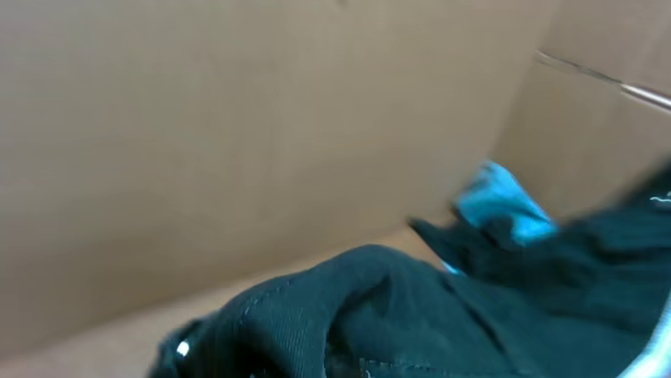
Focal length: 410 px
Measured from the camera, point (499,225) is 36.4 inches away.
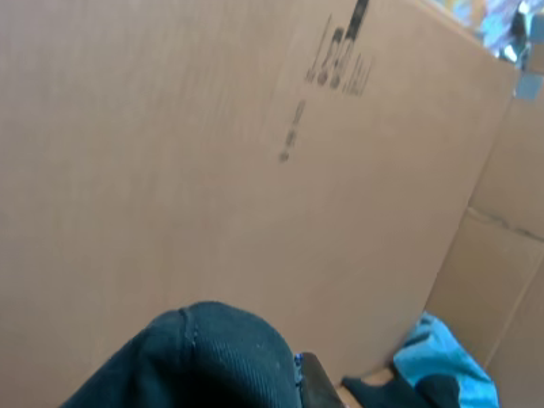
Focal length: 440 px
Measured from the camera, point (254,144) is 19.8 inches away.
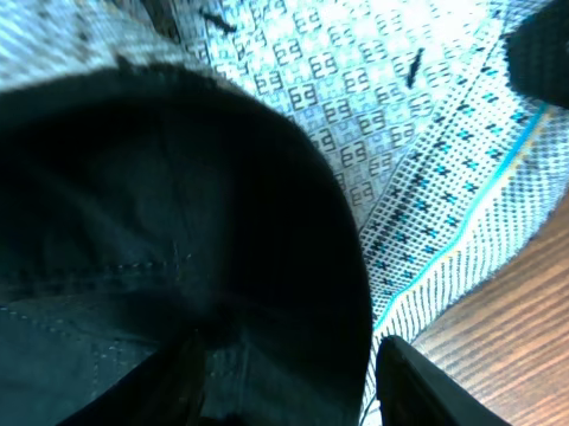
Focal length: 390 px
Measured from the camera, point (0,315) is 5.0 inches away.
